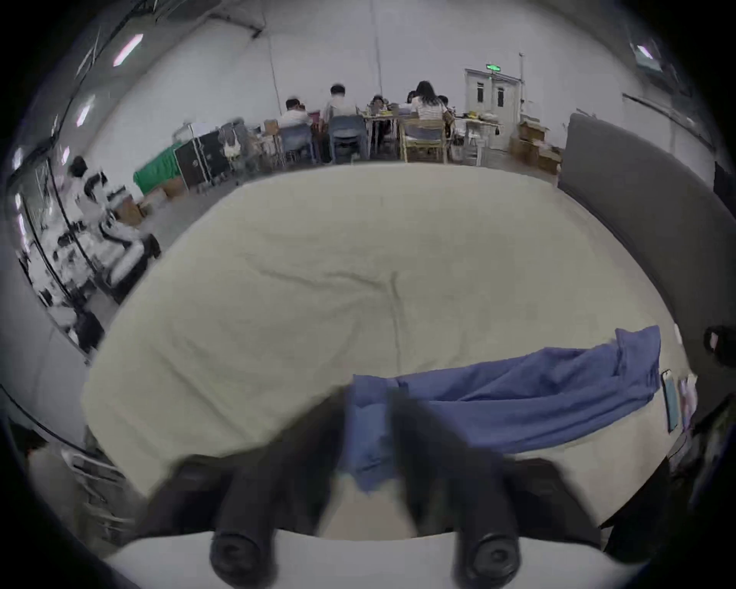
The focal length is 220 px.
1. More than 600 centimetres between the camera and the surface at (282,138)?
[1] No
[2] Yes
1
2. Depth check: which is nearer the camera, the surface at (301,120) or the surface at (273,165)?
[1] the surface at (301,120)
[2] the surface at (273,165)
1
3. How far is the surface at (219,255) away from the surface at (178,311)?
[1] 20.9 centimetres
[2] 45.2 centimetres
1
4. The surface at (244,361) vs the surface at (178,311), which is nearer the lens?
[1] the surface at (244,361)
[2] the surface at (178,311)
1
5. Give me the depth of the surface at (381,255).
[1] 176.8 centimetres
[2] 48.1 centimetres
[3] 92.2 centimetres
2
